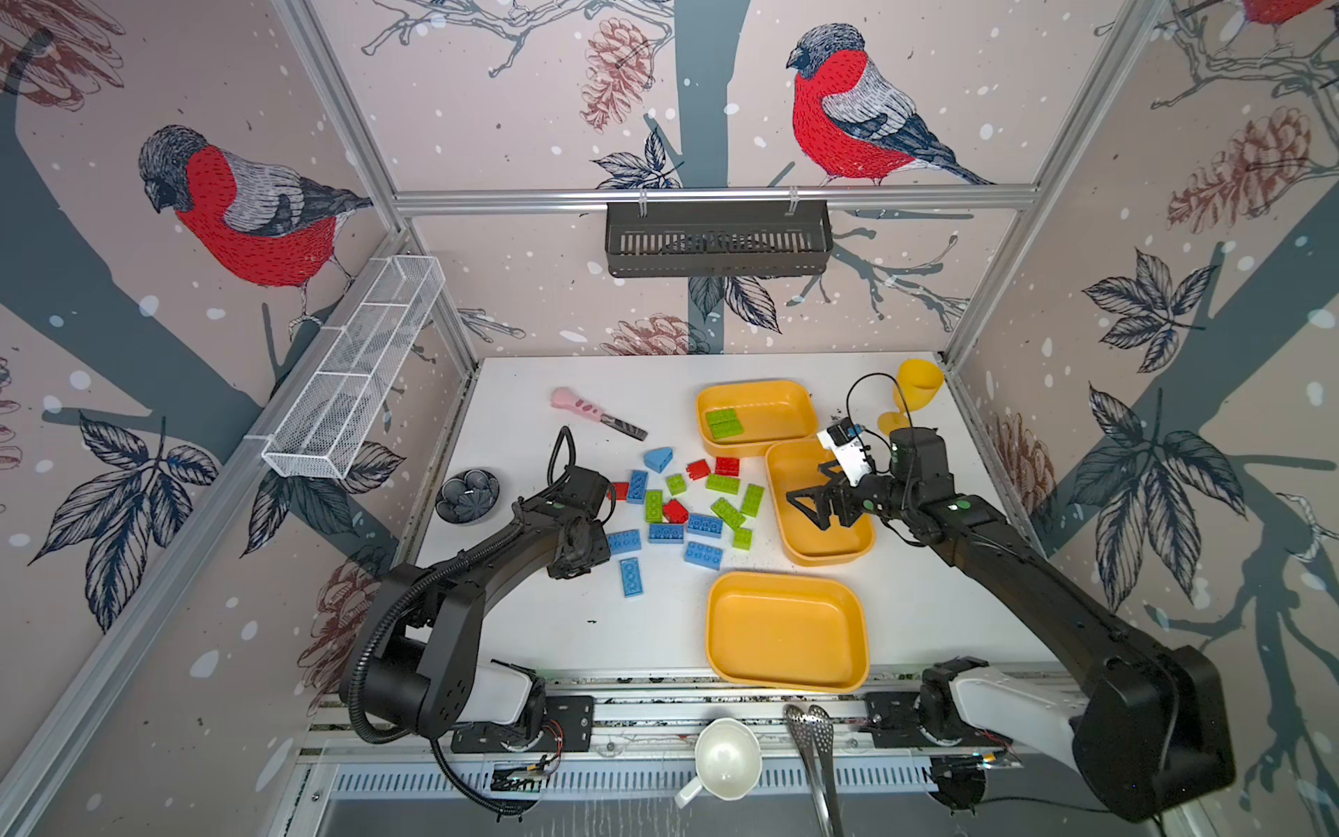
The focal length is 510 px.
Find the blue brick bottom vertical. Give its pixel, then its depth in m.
(630, 571), 0.899 m
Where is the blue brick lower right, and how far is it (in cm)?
(699, 554), 91.0 cm
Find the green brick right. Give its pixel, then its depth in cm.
(754, 495), 100.2 cm
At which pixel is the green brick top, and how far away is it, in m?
(731, 486), 1.007 m
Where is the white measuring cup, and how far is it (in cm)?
(729, 758), 70.9 cm
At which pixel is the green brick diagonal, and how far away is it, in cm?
(723, 508), 98.2 cm
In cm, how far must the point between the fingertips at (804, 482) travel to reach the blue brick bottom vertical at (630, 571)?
34.5
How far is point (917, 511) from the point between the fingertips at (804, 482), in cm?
21.5
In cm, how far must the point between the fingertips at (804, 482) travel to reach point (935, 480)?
22.2
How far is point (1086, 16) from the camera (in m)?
0.772
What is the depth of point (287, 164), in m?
0.741
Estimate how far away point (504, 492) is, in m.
1.008
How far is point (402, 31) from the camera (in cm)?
78.7
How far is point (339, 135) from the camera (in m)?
0.850
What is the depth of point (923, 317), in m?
1.220
